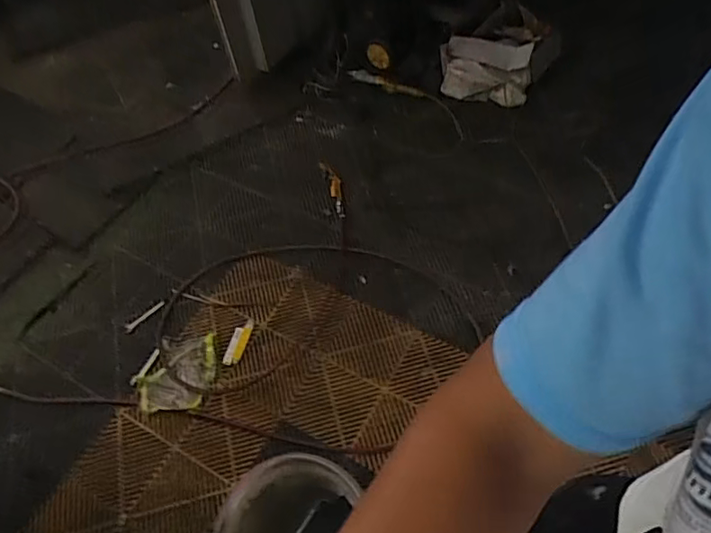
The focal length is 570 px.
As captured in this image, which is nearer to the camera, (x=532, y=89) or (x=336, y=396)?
(x=336, y=396)

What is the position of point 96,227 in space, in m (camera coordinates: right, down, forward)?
(-0.864, -0.131, 1.915)

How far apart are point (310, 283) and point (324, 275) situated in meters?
0.049

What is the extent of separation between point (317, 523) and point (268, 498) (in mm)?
115

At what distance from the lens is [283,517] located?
1201 mm

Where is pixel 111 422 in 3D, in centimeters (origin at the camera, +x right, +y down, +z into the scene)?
(-64.1, 41.0, 150.4)

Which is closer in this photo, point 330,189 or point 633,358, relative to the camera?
point 633,358

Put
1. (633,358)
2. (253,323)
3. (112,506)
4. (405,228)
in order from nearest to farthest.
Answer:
(633,358)
(112,506)
(253,323)
(405,228)

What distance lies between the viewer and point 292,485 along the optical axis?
47.97 inches

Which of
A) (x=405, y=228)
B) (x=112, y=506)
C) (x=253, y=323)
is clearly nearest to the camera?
(x=112, y=506)

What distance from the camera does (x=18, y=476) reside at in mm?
1443

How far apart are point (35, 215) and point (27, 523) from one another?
970mm

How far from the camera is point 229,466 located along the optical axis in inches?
56.61

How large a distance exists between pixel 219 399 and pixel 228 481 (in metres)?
0.208

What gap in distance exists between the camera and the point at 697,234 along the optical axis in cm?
22.2

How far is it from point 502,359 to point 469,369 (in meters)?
0.022

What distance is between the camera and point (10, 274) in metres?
1.774

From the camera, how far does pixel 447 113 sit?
6.324 ft

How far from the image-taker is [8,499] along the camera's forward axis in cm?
142.4

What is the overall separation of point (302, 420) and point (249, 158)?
89.8 centimetres

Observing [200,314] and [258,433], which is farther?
[200,314]

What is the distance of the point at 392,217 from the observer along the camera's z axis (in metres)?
1.836

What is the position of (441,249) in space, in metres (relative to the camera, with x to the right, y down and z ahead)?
(0.279, -0.054, 1.861)
